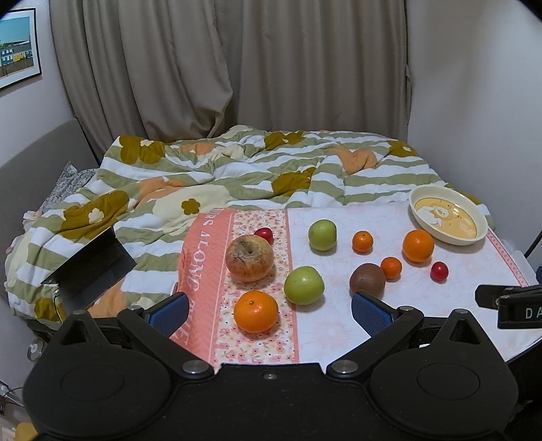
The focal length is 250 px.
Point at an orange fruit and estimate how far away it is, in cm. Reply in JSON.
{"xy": [254, 310], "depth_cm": 30.9}
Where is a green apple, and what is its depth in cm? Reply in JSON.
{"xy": [304, 285], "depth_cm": 33.1}
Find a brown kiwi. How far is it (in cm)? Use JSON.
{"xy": [368, 277], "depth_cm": 33.5}
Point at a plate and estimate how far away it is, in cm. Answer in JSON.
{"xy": [443, 212], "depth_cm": 48.4}
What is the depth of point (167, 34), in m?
0.97
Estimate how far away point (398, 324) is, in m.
0.08
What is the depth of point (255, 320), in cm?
30.6
